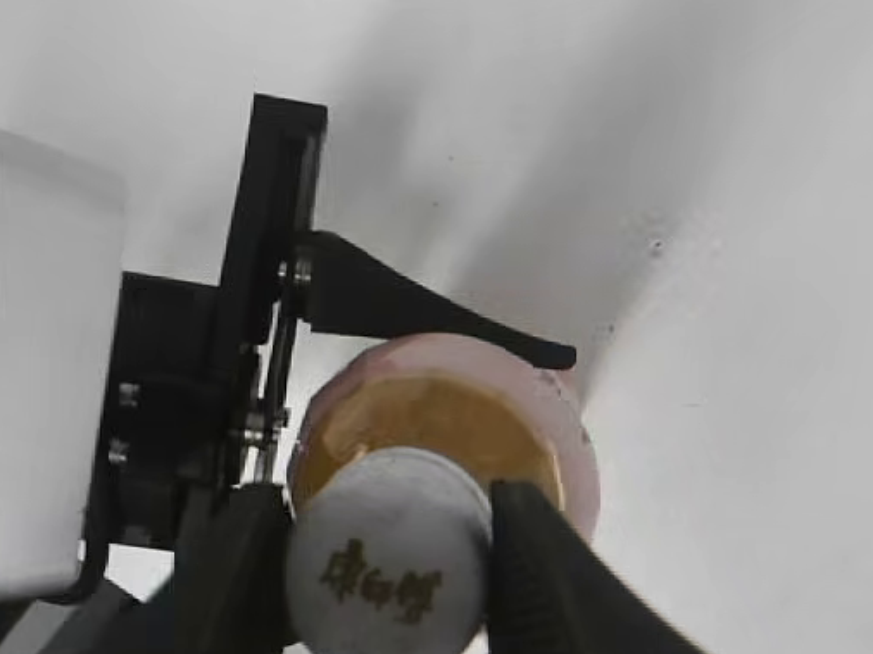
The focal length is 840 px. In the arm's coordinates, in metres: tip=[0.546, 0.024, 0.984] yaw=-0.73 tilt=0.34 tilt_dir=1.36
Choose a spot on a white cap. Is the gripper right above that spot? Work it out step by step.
White cap: pixel (389, 546)
Going straight down, the gripper lands at: (390, 546)
Offset right in the image ≈ 0.004 m
Offset up in the image ≈ 0.009 m
Image right, in the arm's axes = (cos(yaw), sin(yaw)) = (cos(-0.73), sin(-0.73)) = (0.745, -0.667)
Image up, in the arm's axes = (-sin(yaw), cos(yaw)) = (0.667, 0.745)
Move = offset right × image right + offset up × image up = 0.004 × (0.745, -0.667) + 0.009 × (0.667, 0.745) = (0.009, 0.004) m
New position = tip + move = (0.546, 0.024) + (0.009, 0.004) = (0.555, 0.028) m
Length of the move = √(0.009² + 0.004²) = 0.010 m
Lined up (within 0.02 m)? 0.010 < 0.02, so yes
